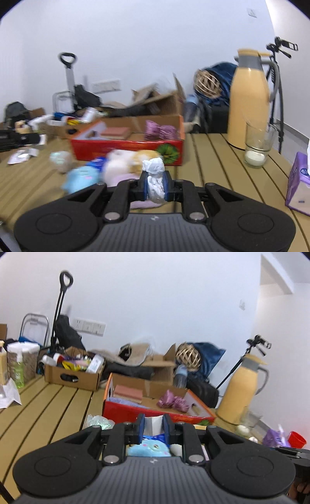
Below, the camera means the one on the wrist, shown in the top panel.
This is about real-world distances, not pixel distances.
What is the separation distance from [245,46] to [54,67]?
1730 mm

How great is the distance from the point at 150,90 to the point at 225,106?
1.468 feet

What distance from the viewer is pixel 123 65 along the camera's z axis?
39.21 inches

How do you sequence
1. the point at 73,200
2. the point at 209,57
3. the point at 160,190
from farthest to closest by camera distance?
1. the point at 209,57
2. the point at 160,190
3. the point at 73,200

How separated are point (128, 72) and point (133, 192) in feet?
3.589

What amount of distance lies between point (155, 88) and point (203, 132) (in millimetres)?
438

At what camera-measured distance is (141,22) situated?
0.832m

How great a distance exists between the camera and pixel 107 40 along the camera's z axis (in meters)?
0.915

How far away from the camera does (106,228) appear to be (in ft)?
0.154

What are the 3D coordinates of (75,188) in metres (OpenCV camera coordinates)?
(-0.162, 0.097, 0.247)

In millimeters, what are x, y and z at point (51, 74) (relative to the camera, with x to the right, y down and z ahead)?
(-1045, -656, 1062)

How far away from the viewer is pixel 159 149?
0.335 metres

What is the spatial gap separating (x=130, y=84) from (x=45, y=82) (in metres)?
0.975

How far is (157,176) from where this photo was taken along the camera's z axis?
0.436 feet

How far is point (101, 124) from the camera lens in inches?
21.86

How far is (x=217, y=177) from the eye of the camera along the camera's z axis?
0.294 meters

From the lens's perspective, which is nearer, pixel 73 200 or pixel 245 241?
pixel 245 241

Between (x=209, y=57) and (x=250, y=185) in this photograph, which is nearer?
(x=250, y=185)

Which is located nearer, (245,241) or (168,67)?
(245,241)

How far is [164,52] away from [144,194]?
1072 millimetres

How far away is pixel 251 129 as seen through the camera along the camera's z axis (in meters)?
0.285

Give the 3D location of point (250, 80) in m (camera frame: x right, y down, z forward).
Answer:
(0.266, -0.167, 0.318)

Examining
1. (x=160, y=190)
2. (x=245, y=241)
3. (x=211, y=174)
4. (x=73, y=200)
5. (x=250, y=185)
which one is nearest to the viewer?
(x=245, y=241)
